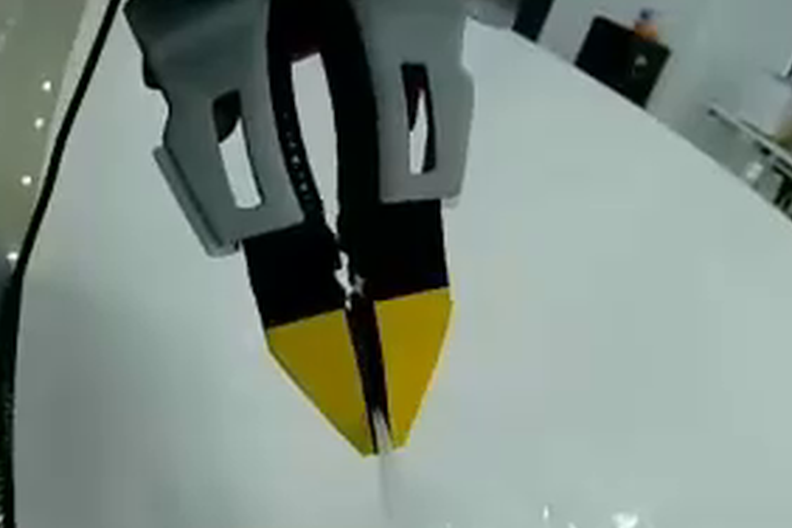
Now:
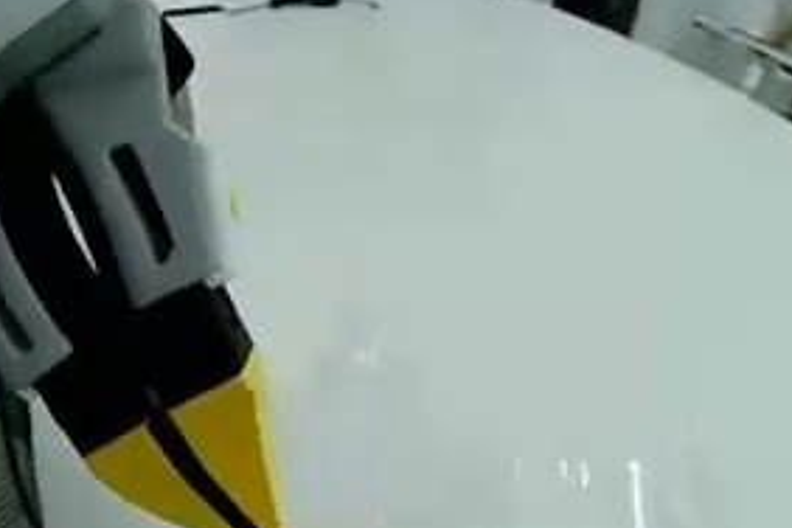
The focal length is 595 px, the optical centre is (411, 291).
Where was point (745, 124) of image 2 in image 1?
[743, 211]
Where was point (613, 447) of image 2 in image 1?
[593, 488]
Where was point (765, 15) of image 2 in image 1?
[777, 113]
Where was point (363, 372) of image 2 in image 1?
hidden
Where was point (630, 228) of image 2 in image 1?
[628, 287]
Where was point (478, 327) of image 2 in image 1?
[476, 351]
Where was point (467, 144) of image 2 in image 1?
[483, 178]
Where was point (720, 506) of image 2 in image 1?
out of view
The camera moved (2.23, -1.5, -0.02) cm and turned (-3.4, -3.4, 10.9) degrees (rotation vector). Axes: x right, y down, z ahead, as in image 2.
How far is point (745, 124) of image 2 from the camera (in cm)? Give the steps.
Match in image 1: (743, 211)
Lens distortion: too large to triangulate
Depth ≈ 69.1 cm
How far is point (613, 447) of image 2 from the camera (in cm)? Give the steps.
Match in image 1: (593, 488)
Lens distortion: too large to triangulate
Depth ≈ 27.0 cm
